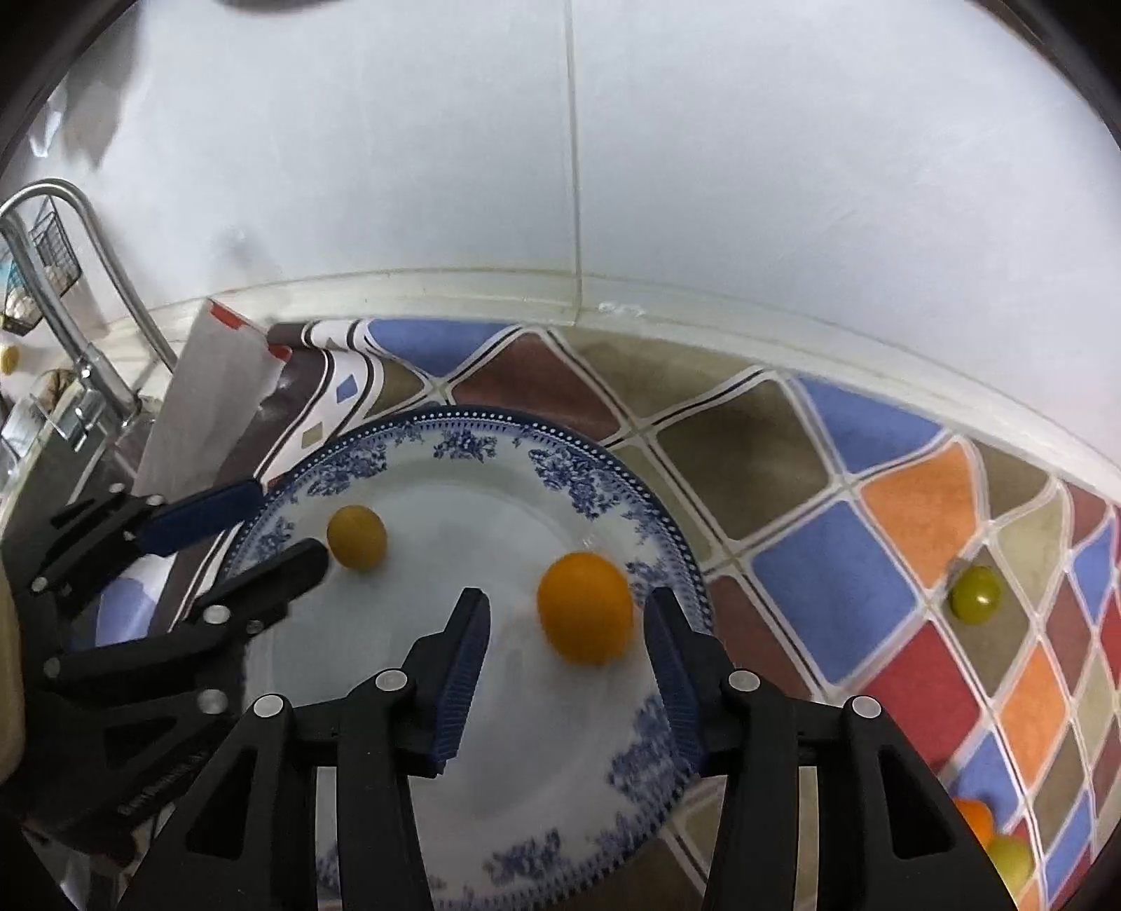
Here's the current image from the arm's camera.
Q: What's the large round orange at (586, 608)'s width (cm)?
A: 3.1 cm or so.
